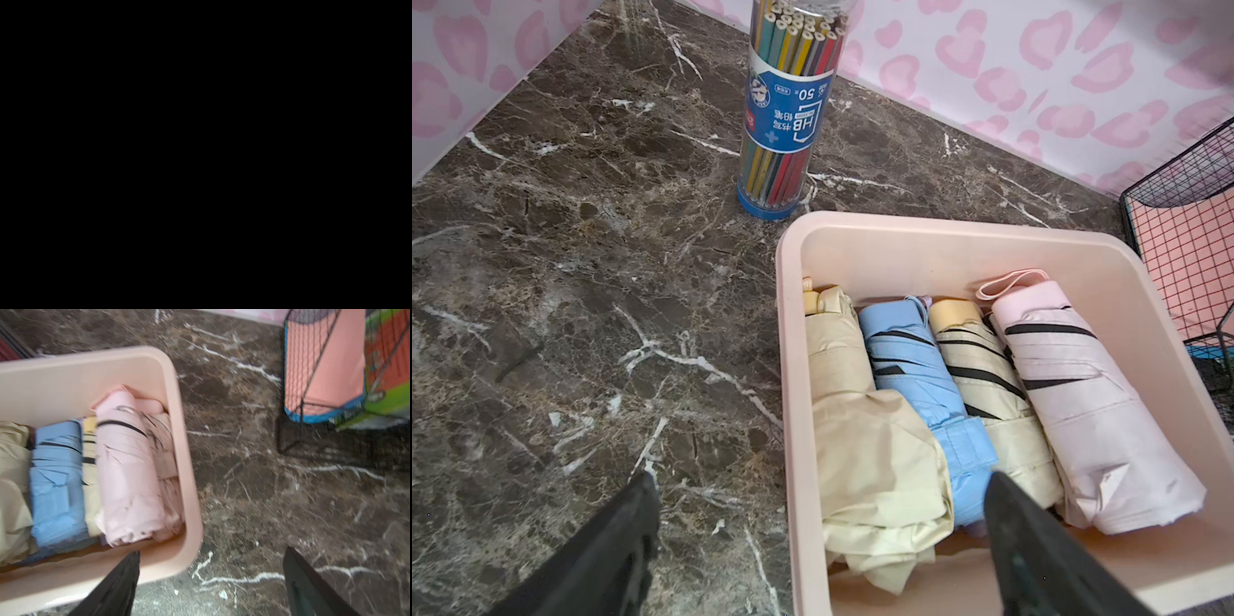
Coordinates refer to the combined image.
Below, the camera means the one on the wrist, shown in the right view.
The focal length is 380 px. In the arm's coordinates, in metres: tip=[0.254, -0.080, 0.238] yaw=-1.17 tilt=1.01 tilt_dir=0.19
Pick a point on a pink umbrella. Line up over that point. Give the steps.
Pink umbrella: at (1074, 385)
Spot straight below the gripper: (725, 498)
Gap right in the image ≈ 0.214 m
Gap up in the image ≈ 0.064 m
Image right, in the arm's axes = (cos(yaw), sin(yaw)) = (cos(-1.17), sin(-1.17)) = (0.390, -0.921)
Image up, in the arm's axes = (-sin(yaw), cos(yaw)) = (0.921, 0.390)
Move = gap right × image right + gap up × image up = 0.214 × (0.390, -0.921) + 0.064 × (0.921, 0.390) = (0.142, -0.172) m
Goal = tip + move = (0.254, -0.080) + (0.142, -0.172) = (0.396, -0.252) m
Length of the move = √(0.142² + (-0.172)²) = 0.223 m
Lined up already (within 0.02 m)? 0.223 ≥ 0.02, so no
